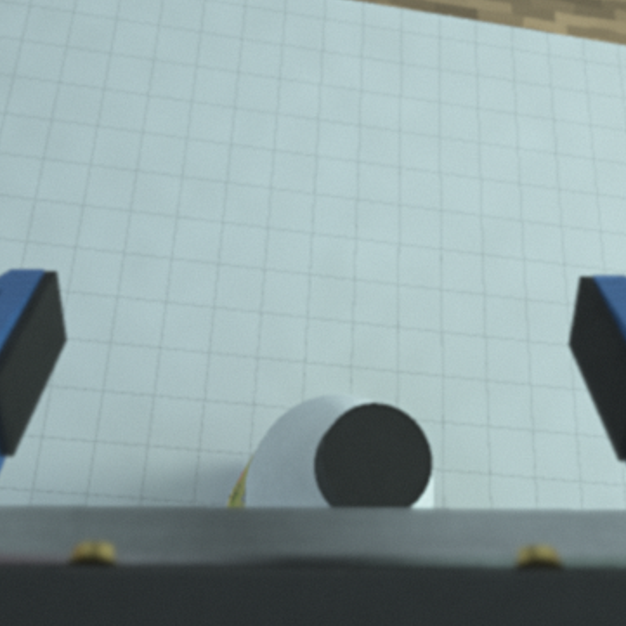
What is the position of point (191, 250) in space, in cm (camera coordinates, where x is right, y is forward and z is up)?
(-5.5, 40.8, 2.9)

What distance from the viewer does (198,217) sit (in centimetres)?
41.4

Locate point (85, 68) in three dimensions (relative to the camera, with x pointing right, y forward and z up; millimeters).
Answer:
(-110, 431, 119)

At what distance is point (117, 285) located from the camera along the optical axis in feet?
1.301

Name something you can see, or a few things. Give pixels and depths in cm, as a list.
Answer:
- bottle (344, 462): 23.8 cm

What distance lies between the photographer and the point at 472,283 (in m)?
0.428

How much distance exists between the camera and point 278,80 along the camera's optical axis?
44.8 centimetres

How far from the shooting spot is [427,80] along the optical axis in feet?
1.523

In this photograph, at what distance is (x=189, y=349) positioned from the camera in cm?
39.2

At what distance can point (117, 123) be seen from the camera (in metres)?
0.423

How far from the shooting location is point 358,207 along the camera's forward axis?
0.431m

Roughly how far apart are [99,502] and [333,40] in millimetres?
257
